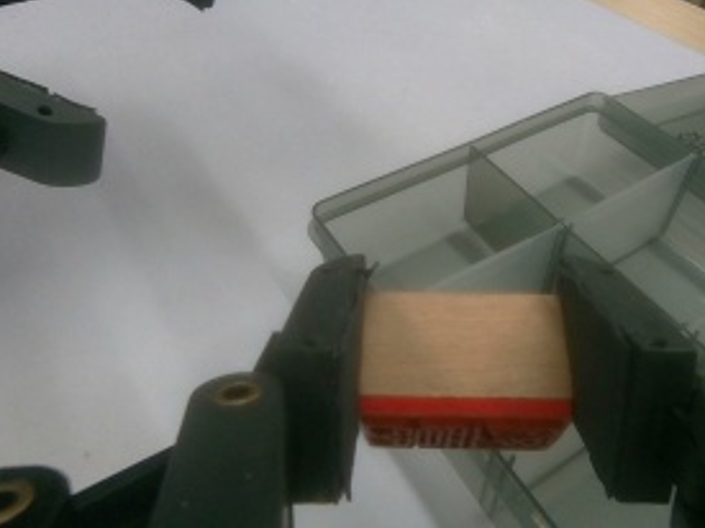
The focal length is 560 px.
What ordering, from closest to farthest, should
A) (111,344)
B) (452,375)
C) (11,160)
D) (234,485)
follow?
(234,485), (452,375), (11,160), (111,344)

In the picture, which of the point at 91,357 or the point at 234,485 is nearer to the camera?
the point at 234,485

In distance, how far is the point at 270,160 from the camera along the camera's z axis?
26.8cm

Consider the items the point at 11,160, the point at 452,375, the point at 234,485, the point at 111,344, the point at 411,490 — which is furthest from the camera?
the point at 111,344

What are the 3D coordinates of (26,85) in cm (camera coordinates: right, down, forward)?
(-7.3, -4.1, 13.5)

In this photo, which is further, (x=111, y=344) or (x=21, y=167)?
(x=111, y=344)

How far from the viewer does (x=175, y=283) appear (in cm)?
22.2

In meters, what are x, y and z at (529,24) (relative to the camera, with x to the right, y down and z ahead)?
(0.112, -0.152, 0.341)

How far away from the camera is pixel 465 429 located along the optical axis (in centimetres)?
8.0

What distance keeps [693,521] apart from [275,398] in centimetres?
4.9

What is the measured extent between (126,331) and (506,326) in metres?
0.16

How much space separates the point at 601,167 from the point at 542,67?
0.10 meters

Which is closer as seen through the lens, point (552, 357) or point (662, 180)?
point (552, 357)

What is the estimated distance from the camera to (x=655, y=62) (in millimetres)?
303

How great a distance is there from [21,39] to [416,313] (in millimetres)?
371

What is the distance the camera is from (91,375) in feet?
0.65

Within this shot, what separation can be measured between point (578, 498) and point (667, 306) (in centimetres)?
8.3

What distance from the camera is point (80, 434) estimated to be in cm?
18.4

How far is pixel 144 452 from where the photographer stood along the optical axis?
0.583ft

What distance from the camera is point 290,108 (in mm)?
295

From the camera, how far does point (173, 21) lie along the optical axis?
1.197 feet

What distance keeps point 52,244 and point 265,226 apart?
0.09m

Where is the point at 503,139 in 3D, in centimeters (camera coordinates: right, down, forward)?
(5.7, -4.6, 20.3)
